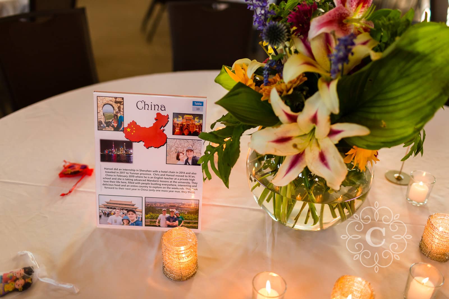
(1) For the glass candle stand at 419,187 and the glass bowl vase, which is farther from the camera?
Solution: The glass candle stand.
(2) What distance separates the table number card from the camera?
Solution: 112.5 cm.
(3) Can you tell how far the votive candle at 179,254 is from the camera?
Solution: 102.9 cm.
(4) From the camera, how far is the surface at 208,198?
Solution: 126.2 cm.
